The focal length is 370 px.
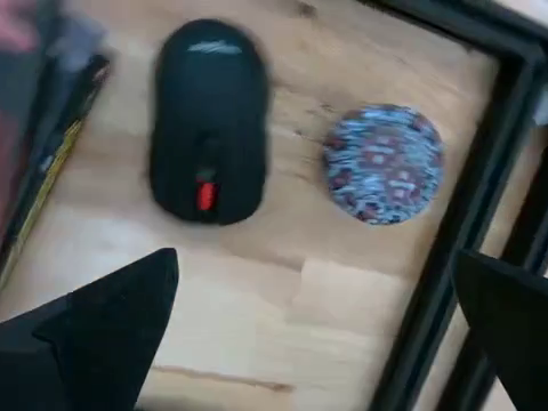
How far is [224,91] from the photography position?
17.5 cm

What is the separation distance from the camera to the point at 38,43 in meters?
0.162

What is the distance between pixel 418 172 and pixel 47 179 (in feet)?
0.618

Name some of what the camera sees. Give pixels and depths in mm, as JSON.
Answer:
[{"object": "black computer mouse", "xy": [208, 120], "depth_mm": 176}]

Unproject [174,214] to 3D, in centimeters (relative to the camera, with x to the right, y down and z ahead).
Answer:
(-5.3, 0.5, 19.9)

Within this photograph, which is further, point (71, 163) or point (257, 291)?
point (257, 291)

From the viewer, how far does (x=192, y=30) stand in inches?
6.92

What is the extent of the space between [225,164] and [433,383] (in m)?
0.219

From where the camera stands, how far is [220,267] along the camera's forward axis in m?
0.230

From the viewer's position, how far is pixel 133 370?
84 millimetres

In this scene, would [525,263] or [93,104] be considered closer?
[93,104]

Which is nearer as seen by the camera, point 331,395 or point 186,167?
point 186,167

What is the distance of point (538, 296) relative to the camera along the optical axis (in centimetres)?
7.3

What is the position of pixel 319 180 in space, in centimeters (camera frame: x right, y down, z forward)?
(2.8, -1.5, 22.4)

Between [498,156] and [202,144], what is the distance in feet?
0.564

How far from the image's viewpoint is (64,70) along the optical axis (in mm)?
169

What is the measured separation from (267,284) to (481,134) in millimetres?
164

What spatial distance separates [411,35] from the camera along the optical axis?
0.210 metres
